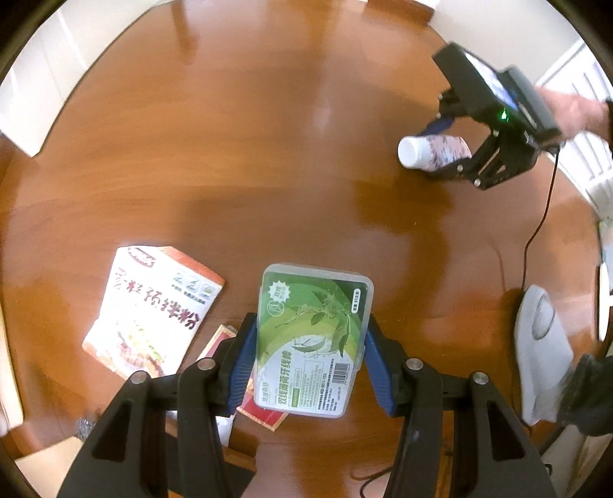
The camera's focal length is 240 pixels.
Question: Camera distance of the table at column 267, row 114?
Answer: Measured from the camera, the table at column 267, row 114 is 259 millimetres away.

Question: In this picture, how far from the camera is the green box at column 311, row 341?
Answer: The green box at column 311, row 341 sits 100 millimetres from the camera.

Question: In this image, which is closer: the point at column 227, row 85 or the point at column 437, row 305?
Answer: Of the point at column 227, row 85 and the point at column 437, row 305, the camera is closer to the point at column 437, row 305.

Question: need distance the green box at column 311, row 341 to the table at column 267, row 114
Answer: As the crow flies, the green box at column 311, row 341 to the table at column 267, row 114 is 282 millimetres.

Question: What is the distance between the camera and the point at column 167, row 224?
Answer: In camera coordinates, the point at column 167, row 224 has a depth of 218 millimetres.

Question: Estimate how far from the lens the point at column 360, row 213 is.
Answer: The distance from the camera to the point at column 360, row 213 is 240 millimetres.

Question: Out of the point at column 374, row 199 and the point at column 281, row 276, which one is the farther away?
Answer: Of the point at column 374, row 199 and the point at column 281, row 276, the camera is farther from the point at column 374, row 199.

